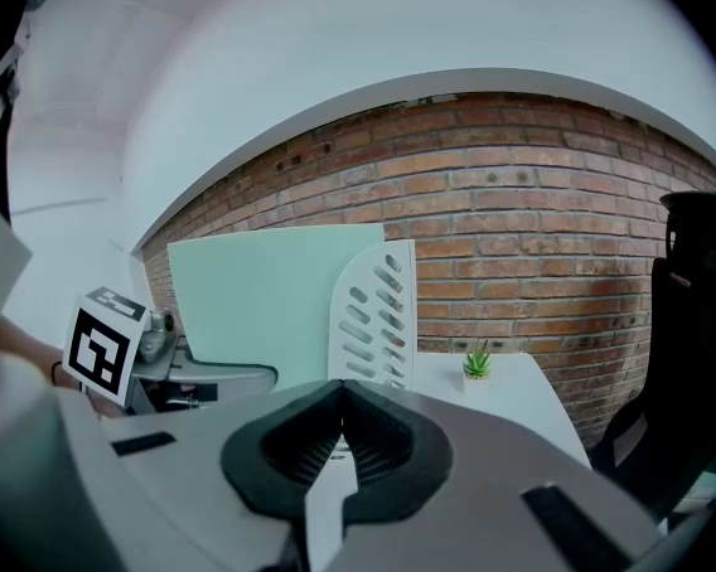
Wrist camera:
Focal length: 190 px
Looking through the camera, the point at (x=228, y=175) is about 67 cm away.
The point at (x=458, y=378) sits 37 cm from the camera.
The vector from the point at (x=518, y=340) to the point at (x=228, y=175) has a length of 124 cm.
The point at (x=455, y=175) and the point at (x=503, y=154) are 14 cm apart.
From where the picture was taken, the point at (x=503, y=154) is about 37 cm away.
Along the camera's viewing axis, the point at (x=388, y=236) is 52 cm out.
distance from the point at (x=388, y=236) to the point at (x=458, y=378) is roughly 40 cm
